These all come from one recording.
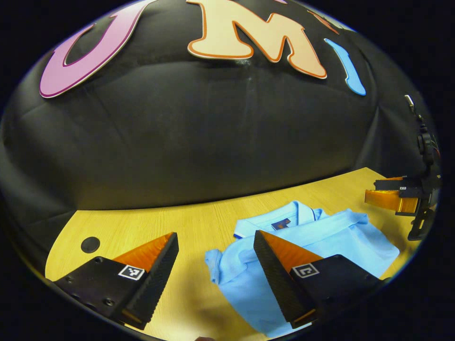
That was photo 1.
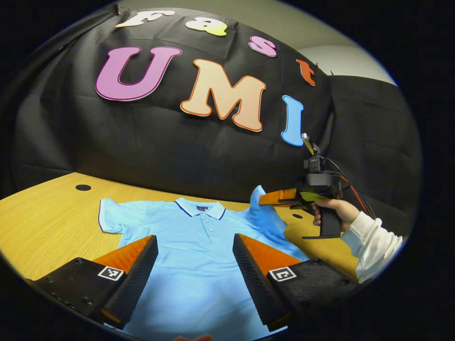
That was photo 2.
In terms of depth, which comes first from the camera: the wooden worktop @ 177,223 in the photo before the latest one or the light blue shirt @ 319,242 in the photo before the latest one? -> light blue shirt
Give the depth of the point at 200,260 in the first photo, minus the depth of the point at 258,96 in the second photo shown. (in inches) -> -14.9
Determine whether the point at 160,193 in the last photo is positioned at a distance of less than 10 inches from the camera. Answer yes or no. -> no
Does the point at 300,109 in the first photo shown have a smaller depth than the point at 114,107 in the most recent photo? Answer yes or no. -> yes
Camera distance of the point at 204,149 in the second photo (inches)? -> 21.4
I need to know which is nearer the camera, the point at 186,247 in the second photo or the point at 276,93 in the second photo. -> point at 186,247 in the second photo
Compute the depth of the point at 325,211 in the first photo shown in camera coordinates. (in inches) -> 11.5
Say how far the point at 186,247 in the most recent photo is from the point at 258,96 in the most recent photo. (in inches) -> 25.6
